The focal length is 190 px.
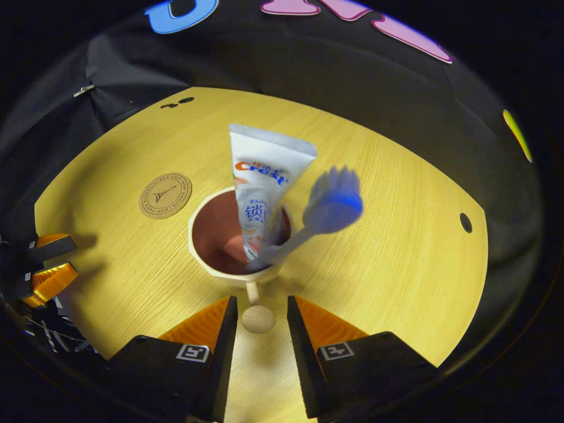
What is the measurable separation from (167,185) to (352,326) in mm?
312

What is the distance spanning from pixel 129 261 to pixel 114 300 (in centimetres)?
7.4

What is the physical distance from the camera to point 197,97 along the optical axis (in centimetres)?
44.8

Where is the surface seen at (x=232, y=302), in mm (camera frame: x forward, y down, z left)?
(125, 78, 35)

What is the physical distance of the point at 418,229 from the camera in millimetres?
257

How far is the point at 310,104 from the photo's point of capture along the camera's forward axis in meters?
0.410

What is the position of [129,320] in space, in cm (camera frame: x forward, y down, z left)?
(14.4, 16.2, 19.2)

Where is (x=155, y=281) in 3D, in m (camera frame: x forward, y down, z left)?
(0.183, 0.100, 0.154)

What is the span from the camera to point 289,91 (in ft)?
1.290

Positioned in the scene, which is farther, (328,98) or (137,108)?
(137,108)

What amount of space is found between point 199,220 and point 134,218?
0.174m

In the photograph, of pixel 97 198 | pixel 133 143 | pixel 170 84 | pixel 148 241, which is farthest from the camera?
pixel 170 84

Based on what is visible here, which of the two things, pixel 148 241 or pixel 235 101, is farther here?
pixel 235 101

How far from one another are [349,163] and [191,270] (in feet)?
1.019

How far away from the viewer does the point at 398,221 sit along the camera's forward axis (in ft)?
0.859

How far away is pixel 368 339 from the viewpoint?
6.6 centimetres

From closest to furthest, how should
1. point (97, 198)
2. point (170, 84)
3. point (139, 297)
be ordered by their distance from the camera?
1. point (139, 297)
2. point (97, 198)
3. point (170, 84)

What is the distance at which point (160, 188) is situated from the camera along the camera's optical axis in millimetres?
257

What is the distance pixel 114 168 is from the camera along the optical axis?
278 mm

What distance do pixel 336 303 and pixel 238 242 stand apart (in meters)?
0.144

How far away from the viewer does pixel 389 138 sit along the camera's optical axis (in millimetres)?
375

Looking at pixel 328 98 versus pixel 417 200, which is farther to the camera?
pixel 328 98

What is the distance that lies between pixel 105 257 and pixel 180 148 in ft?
0.861
